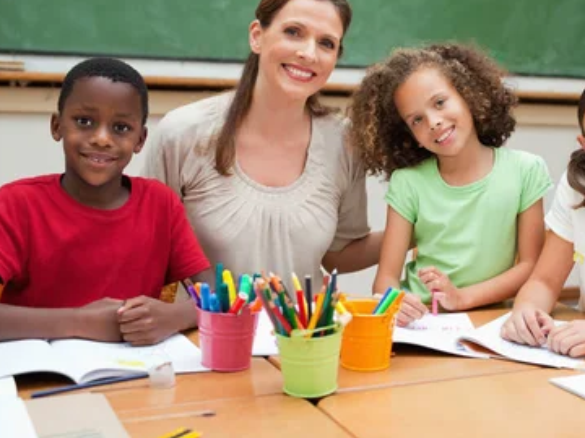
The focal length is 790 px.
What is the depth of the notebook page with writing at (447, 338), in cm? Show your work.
Endpoints: (392, 340), (489, 354)
True size ~ 17.6 cm
Size in pixels = sqrt((489 - 392)**2 + (354 - 340)**2) = 98 px
Distance = focal length * true size / size in pixels = 790 * 17.6 / 98 = 141.9 cm
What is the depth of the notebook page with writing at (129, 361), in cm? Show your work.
Endpoints: (56, 360), (201, 354)
True size ~ 22.3 cm
Size in pixels = sqrt((201 - 56)**2 + (360 - 354)**2) = 145 px
Distance = focal length * true size / size in pixels = 790 * 22.3 / 145 = 121.5 cm
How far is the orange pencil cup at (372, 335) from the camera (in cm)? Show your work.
Endpoints: (368, 298), (368, 372)
True size ~ 11.4 cm
Size in pixels = 372 - 298 = 74 px
Distance = focal length * true size / size in pixels = 790 * 11.4 / 74 = 121.7 cm
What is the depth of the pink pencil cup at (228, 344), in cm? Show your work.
Endpoints: (228, 312), (228, 372)
True size ~ 8.9 cm
Size in pixels = 372 - 312 = 60 px
Distance = focal length * true size / size in pixels = 790 * 8.9 / 60 = 117.2 cm
